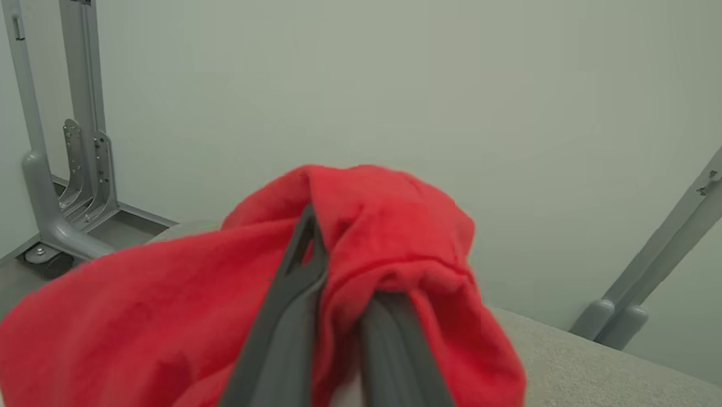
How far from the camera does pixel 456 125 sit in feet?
1.78

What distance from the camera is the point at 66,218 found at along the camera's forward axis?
2.269 feet

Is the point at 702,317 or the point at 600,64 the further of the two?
the point at 702,317

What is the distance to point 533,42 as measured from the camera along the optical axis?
18.61 inches

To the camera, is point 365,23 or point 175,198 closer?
point 365,23

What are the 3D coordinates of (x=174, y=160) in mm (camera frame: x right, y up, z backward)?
(-328, 76, -671)

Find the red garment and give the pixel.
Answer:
(127,356)

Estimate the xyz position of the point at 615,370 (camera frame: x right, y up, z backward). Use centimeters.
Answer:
(22.4, -14.7, -36.8)

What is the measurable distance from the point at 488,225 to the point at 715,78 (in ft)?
1.02

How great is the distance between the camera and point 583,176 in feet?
1.82

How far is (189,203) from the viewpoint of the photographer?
71.2 cm

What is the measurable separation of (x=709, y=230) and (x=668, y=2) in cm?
31.5

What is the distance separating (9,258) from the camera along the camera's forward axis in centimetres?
58.5

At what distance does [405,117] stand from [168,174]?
435 mm

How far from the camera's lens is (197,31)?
545mm

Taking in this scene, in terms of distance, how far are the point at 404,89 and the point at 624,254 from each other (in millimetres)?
399

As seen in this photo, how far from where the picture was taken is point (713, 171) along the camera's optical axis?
523mm
